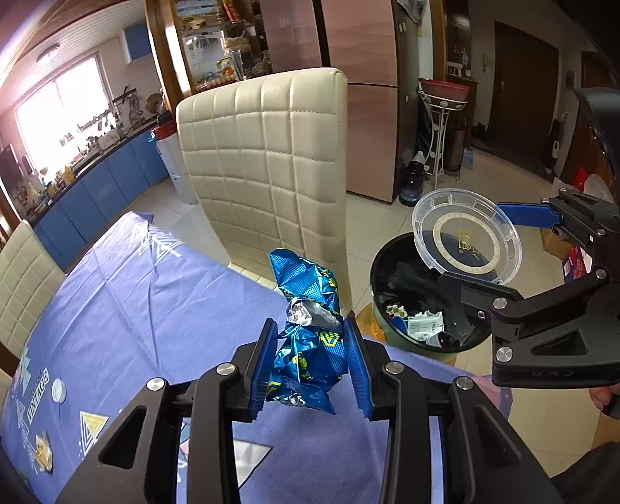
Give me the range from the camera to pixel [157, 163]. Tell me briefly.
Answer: Seen from the camera, pixel [157, 163] lies at a depth of 238.7 centimetres.
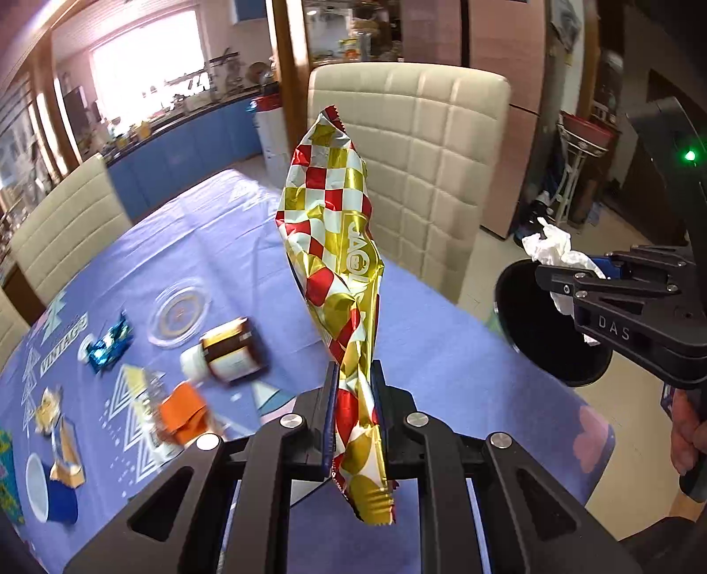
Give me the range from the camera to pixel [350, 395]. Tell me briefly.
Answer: Seen from the camera, pixel [350, 395] lies at a depth of 9.6 centimetres.
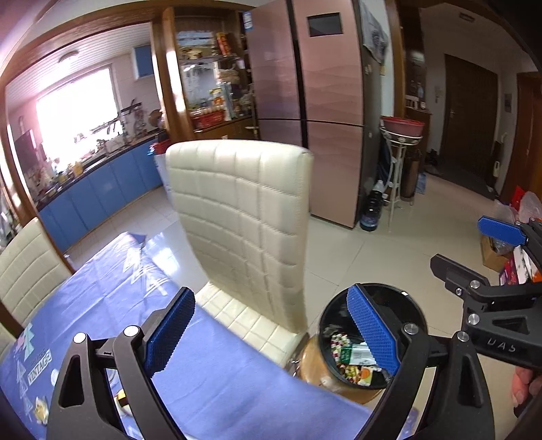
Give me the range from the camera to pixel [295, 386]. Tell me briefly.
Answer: Seen from the camera, pixel [295, 386] lies at a depth of 20.9 centimetres.
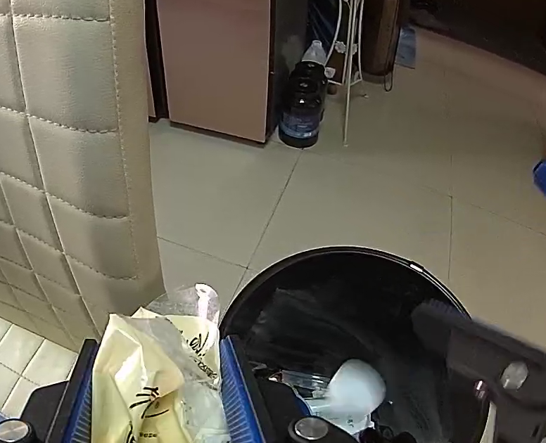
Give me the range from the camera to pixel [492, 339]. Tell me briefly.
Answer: Seen from the camera, pixel [492, 339] lies at a depth of 11.1 centimetres.
